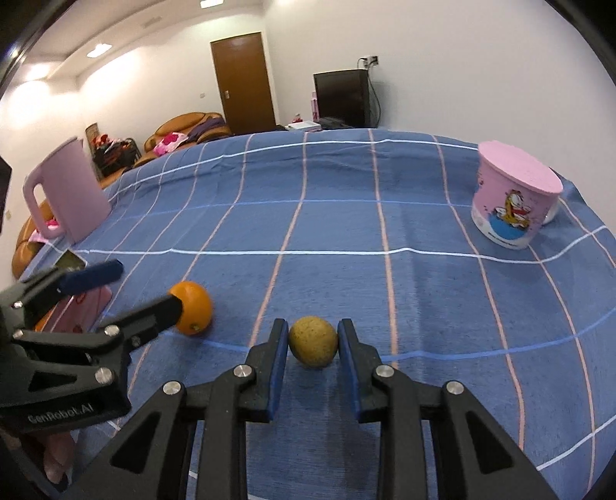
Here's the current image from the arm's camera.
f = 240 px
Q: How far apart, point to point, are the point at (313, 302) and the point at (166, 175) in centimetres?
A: 35.9 cm.
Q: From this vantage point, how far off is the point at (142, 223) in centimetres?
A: 29.6 cm.
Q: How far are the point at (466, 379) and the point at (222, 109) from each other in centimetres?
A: 446.1 cm.
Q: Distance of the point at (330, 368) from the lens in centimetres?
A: 12.5 cm.
